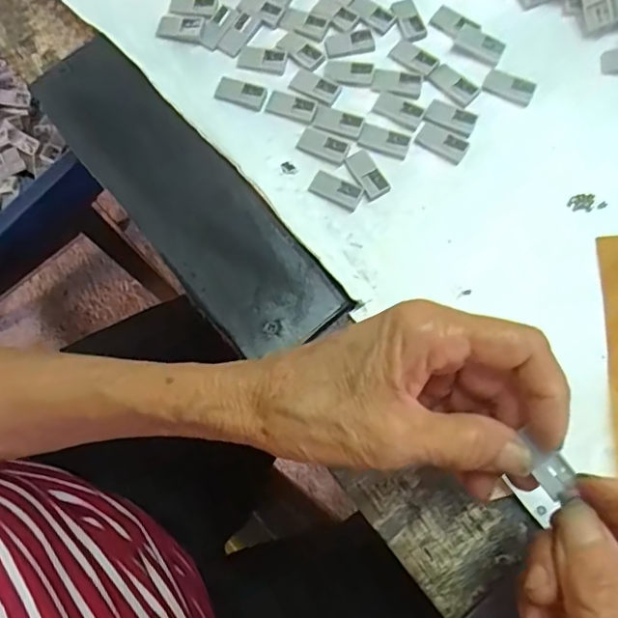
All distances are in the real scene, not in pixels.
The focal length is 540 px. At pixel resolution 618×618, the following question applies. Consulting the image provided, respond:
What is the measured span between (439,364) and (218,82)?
21.7 cm

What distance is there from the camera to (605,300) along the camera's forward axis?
27.1 centimetres

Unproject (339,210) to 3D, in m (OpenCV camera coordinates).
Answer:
(0.016, -0.053, 0.292)

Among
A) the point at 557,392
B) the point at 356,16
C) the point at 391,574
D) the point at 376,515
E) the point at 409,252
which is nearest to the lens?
the point at 557,392

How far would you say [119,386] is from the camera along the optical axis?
8.50 inches

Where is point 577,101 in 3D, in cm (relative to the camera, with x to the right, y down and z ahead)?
(15.1, -11.7, 30.6)

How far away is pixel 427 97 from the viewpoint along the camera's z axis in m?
0.306

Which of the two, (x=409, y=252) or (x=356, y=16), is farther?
(x=356, y=16)

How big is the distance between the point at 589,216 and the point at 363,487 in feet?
0.600

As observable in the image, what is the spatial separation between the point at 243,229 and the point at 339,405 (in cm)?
12.1

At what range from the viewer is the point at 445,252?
0.933 ft

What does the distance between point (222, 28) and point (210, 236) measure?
13.8 centimetres

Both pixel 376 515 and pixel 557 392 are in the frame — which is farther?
pixel 376 515

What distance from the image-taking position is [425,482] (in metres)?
0.258

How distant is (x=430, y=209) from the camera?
0.291 metres

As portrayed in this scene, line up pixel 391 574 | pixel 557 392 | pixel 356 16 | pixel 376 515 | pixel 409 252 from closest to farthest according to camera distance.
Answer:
1. pixel 557 392
2. pixel 376 515
3. pixel 409 252
4. pixel 356 16
5. pixel 391 574

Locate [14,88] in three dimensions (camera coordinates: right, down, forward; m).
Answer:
(-0.264, -0.198, 0.488)

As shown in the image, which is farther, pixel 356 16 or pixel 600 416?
pixel 356 16

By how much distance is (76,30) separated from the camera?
32.9 centimetres

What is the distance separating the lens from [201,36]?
31.8cm

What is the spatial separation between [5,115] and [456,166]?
0.411 m

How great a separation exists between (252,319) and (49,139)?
32.0 cm

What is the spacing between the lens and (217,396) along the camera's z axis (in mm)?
202
